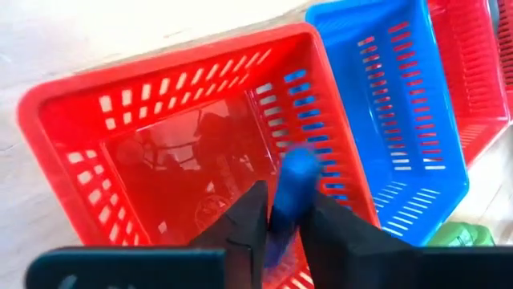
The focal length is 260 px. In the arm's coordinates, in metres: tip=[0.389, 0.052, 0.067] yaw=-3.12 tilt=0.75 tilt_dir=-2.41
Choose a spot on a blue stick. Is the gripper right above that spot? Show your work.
Blue stick: at (292, 189)
Where the gripper would land: (225, 187)
Error right in the picture: about -0.019 m (measured parallel to the ground, though from here the point appears right of the landing spot)
Error up in the picture: about 0.002 m
Picture right, in the arm's axes = (cos(yaw), sin(yaw)) = (cos(-3.12), sin(-3.12)) = (-1.000, -0.022)
Picture up, in the arm's axes = (-sin(yaw), cos(yaw)) = (0.022, -1.000)
Move = error right * picture right + error up * picture up = -0.019 * (-1.000, -0.022) + 0.002 * (0.022, -1.000) = (0.019, -0.002) m
Goal = tip + move = (0.389, 0.052) + (0.019, -0.002) = (0.408, 0.050) m
Length of the move = sqrt(0.019^2 + (-0.002)^2) = 0.019 m
Lined up (within 0.02 m)? 0.019 < 0.02, so yes
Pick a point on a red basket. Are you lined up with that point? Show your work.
Red basket: at (72, 104)
Where the gripper would land: (225, 187)
Error right in the picture: about -0.074 m
Error up in the picture: about 0.028 m
Picture right, in the arm's axes = (cos(yaw), sin(yaw)) = (cos(-3.12), sin(-3.12)) = (-1.000, -0.022)
Picture up, in the arm's axes = (-sin(yaw), cos(yaw)) = (0.022, -1.000)
Move = error right * picture right + error up * picture up = -0.074 * (-1.000, -0.022) + 0.028 * (0.022, -1.000) = (0.075, -0.026) m
Goal = tip + move = (0.389, 0.052) + (0.075, -0.026) = (0.464, 0.026) m
Length of the move = sqrt(0.075^2 + (-0.026)^2) = 0.079 m
Lined up (within 0.02 m)? 0.079 >= 0.02, so no
